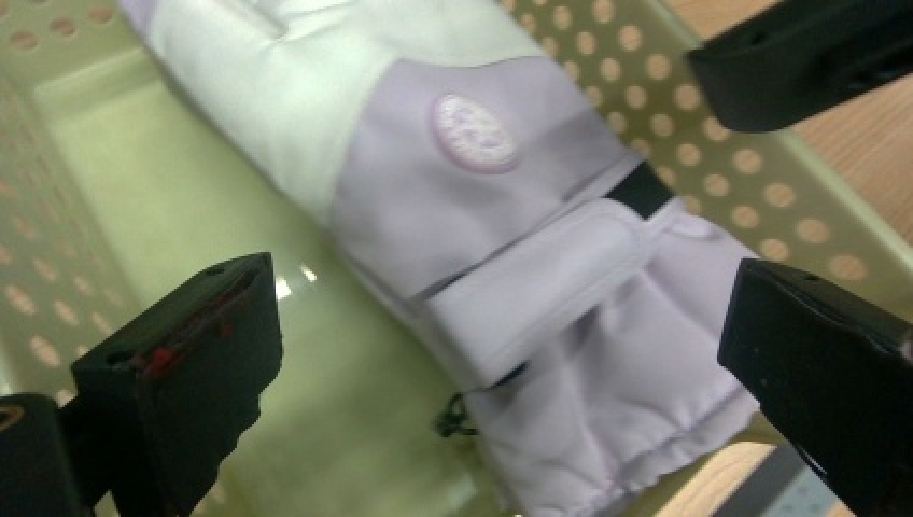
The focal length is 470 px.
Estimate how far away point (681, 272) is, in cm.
14.1
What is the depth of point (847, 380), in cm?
6.3
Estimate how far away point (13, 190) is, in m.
0.143
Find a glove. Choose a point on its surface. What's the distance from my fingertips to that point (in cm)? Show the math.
Where the fingertips would meet: pixel (496, 289), depth: about 11.4 cm
Glove: pixel (395, 102), depth: about 13.5 cm
Forward = object depth - fingertip depth = 13.5 - 11.4 = 2.1 cm
Right of the fingertips: about -2.7 cm
Down from the fingertips: about -5.3 cm
Distance = sqrt(forward^2 + right^2 + down^2) = sqrt(2.1^2 + (-2.7)^2 + (-5.3)^2) = 6.3 cm
